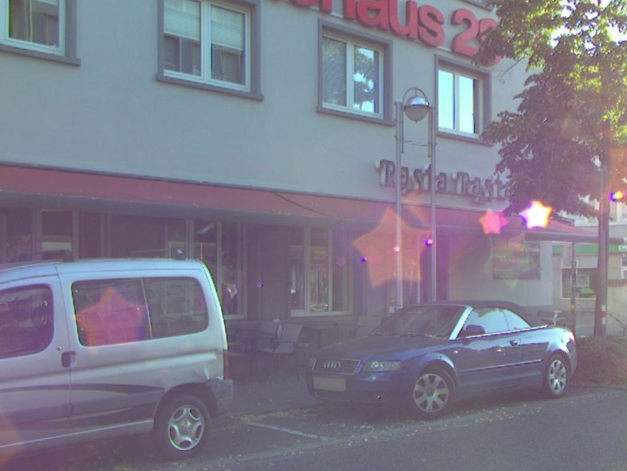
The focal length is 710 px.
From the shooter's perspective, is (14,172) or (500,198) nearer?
(14,172)

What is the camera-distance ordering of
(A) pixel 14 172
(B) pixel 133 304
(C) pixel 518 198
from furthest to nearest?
(C) pixel 518 198
(A) pixel 14 172
(B) pixel 133 304

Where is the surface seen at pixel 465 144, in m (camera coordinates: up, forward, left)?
(1.98, 16.46, -3.48)

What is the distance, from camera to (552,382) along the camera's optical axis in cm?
1007

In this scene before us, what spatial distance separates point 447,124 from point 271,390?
8780mm

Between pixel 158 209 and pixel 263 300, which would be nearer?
pixel 158 209

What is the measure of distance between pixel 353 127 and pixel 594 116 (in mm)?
4401

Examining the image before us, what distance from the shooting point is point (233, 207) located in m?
9.84

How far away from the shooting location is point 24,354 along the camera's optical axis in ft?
17.5

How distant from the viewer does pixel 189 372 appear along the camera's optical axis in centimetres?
638

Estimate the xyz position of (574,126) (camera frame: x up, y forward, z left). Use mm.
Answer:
(1888, 13111, -4711)

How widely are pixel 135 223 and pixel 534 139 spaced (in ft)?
24.8

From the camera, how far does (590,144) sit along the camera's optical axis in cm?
1449

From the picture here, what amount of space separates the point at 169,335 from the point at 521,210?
9.44 m

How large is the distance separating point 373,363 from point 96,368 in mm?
3486

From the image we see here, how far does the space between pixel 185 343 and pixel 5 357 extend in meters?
1.63

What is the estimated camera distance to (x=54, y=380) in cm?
546

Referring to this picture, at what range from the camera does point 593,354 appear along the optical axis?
1151cm

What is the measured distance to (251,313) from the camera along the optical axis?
12282 mm

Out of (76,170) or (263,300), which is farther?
(263,300)

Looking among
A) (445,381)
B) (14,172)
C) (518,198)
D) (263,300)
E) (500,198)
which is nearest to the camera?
(445,381)

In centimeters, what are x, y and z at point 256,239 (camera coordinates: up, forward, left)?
(-7, 1248, 101)

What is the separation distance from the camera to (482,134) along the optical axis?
14.2 m
